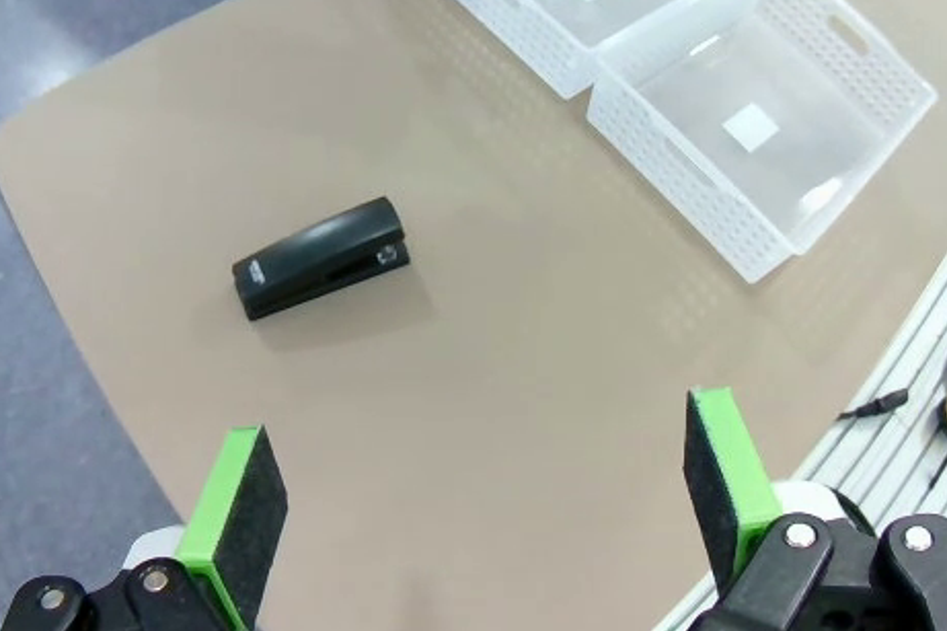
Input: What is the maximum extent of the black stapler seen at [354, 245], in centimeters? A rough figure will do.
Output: 12
